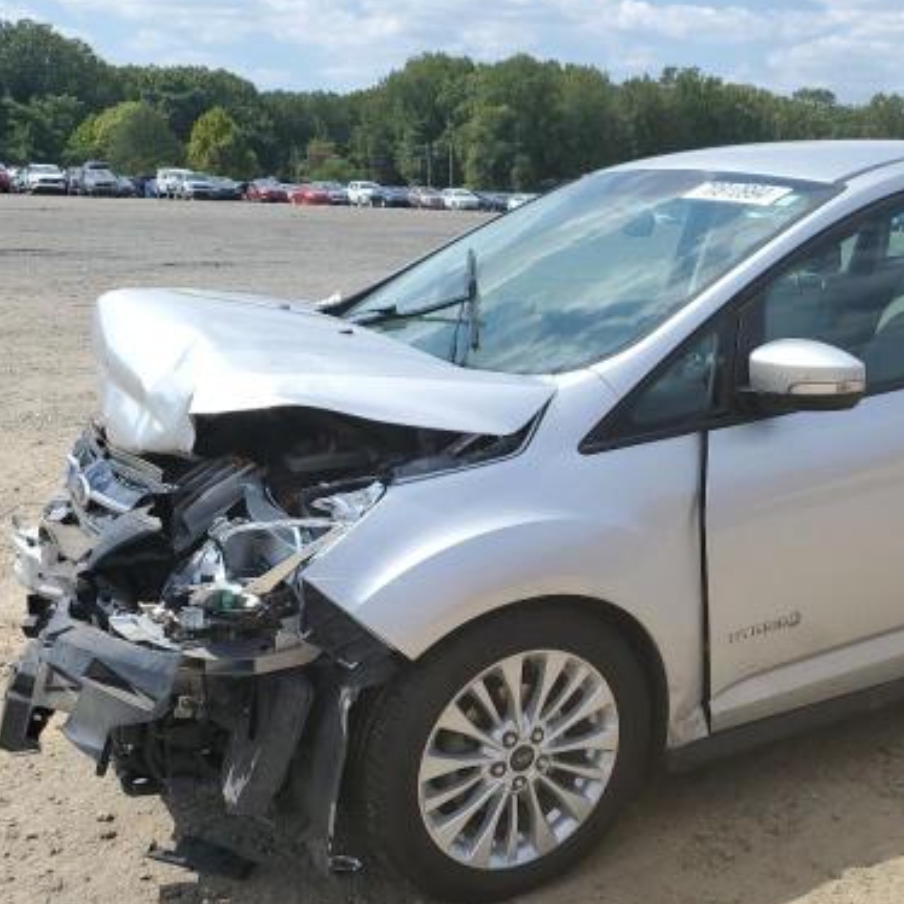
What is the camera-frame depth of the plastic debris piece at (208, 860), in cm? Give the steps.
Edges: (152, 842), (254, 871)
Actual size across the line of sight ≈ 27.5 cm
Apparent size = √((254 - 152)² + (871 - 842)²) = 106 px
Focal length ≈ 1400 px
Distance = focal length × actual size / apparent size = 1400 × 27.5 / 106 = 363.2 cm
